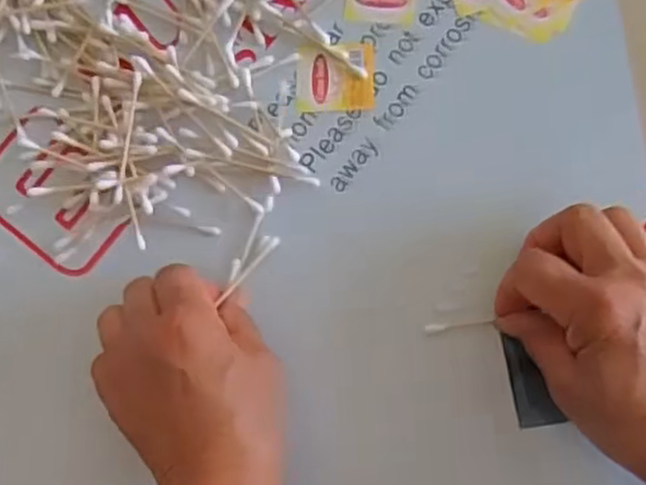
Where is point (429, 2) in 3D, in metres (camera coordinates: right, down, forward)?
(0.060, -0.135, 0.418)

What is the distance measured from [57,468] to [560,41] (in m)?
0.359

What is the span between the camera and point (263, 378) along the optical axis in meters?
0.331

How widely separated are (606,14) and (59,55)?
30.7cm

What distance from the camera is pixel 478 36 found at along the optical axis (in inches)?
16.16

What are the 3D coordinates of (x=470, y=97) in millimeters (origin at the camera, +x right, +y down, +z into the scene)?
(82, -80, 407)

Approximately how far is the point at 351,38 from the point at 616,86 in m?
0.146

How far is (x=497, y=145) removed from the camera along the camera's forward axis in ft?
1.319

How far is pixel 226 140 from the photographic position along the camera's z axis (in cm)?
39.9

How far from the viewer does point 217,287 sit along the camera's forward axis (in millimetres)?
386

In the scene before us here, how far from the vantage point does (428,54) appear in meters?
0.412

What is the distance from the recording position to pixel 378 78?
16.25 inches

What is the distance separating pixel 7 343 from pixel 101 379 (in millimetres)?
84

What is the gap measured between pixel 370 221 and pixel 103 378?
16.0 centimetres

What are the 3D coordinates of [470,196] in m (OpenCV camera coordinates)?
(0.080, -0.025, 0.398)

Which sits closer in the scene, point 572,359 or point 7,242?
point 572,359

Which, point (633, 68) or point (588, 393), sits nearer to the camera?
point (588, 393)

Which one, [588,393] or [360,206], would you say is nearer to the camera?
[588,393]

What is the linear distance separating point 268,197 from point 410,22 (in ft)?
0.419

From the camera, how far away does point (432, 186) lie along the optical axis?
0.401 meters

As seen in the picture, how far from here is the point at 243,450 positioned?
1.018ft
